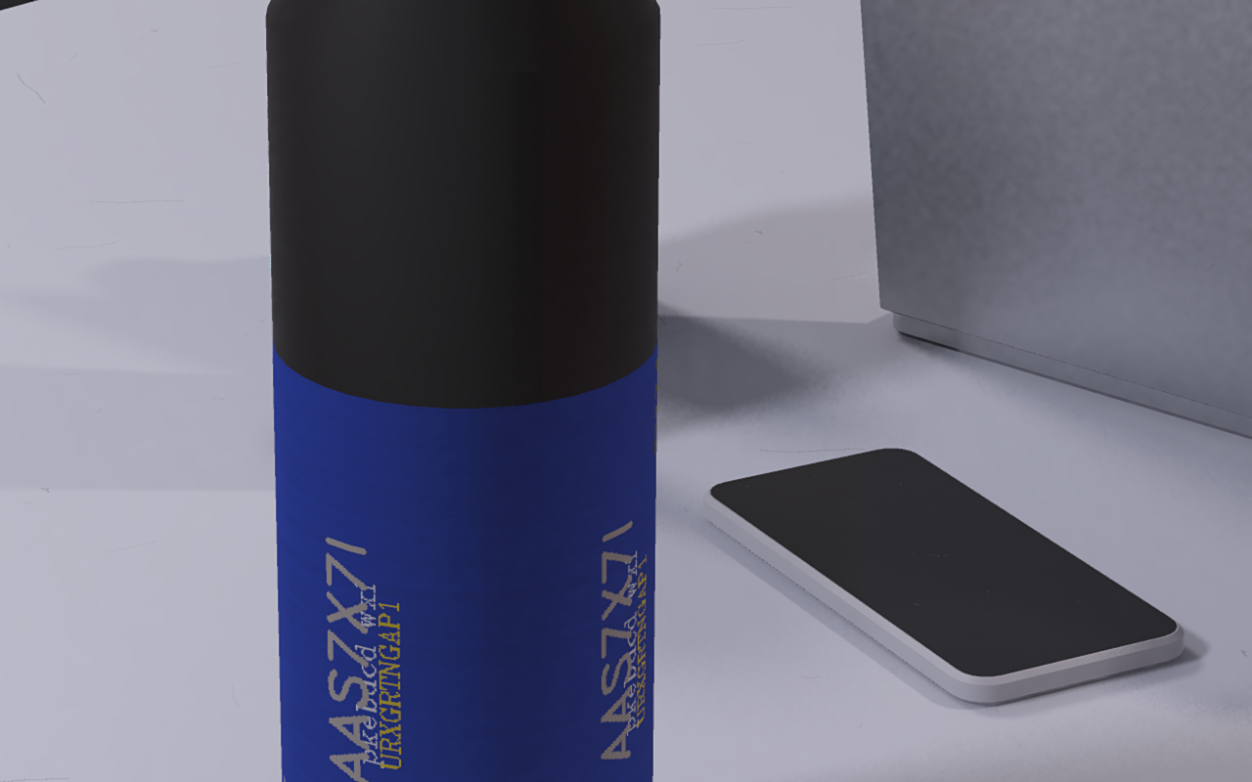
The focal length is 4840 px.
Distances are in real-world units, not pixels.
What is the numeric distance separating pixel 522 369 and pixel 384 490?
0.140 feet

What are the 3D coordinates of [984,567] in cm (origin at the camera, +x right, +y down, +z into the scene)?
(10.0, 4.9, 134.7)

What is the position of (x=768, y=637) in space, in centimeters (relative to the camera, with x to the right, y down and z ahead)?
(3.9, 6.8, 132.3)

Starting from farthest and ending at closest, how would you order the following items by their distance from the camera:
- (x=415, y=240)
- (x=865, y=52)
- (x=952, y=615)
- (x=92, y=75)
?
(x=92, y=75) > (x=865, y=52) > (x=952, y=615) > (x=415, y=240)

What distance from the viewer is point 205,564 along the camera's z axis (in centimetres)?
136.5

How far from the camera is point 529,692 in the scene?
109.5 cm

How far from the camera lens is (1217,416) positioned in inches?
57.44

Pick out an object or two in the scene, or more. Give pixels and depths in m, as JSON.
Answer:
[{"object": "phone", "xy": [943, 576], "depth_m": 1.341}]

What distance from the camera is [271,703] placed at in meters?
1.283

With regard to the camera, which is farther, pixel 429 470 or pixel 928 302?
pixel 928 302

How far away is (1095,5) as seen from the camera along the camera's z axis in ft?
4.664

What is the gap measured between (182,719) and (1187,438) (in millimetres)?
347

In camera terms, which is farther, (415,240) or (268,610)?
(268,610)

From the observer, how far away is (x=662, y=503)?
1407mm

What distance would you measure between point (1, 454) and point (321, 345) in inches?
15.11

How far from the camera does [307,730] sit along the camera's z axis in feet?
3.663

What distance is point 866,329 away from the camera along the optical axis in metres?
1.537

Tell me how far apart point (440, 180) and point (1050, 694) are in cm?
31.5
